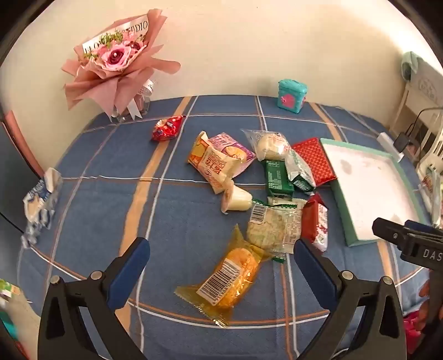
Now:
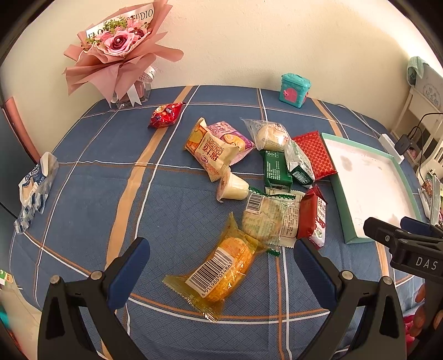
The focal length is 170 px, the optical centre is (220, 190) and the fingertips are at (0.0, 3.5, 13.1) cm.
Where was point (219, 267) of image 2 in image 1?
[227, 277]
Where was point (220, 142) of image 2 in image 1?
[222, 156]
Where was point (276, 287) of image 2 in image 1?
[282, 292]
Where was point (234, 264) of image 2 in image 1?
[242, 273]
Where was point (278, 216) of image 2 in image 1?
[281, 225]
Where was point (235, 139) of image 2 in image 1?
[236, 151]
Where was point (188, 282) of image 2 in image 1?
[198, 292]
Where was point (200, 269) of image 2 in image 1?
[210, 280]
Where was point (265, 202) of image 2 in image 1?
[268, 213]
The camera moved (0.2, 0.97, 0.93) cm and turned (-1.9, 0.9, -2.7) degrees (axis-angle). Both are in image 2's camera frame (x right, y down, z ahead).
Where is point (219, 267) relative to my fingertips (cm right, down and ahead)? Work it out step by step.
Match in image 1: (227, 277)
Lens distortion: small
With the camera's turn undone = (227, 277) rotated by (1.9, -0.9, 2.7) degrees = (220, 270)
Shift in y = 270 - 267 = 3 px, too small to triangulate
Depth by eye ≈ 14.8 cm
Right of the camera ≈ -0.1 cm
Down from the camera ≈ 7.2 cm
Offset = (right, down, depth) - fingertips = (-0.1, 7.2, 14.8) - (0.0, 3.5, 13.1) = (-0.1, 3.7, 1.7) cm
Would the fingertips close on that exact spot? no
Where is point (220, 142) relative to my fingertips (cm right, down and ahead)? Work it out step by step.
Match in image 1: (222, 156)
Lens distortion: small
With the camera's turn undone = (222, 156) rotated by (1.9, -0.9, 2.7) degrees = (221, 150)
Shift in y = 150 - 142 = 8 px, too small to triangulate
Depth by eye ≈ 24.1 cm
Right of the camera = (x - centre x) · depth / focal length = (220 - 220) · 24.1 / 170 = 0.0 cm
Down from the camera = (y - centre y) · depth / focal length = (142 - 190) · 24.1 / 170 = -6.8 cm
Offset = (right, down, depth) - fingertips = (0.0, -6.8, 24.1) - (0.0, 3.5, 13.1) = (0.0, -10.3, 11.0) cm
Would the fingertips close on that exact spot? no
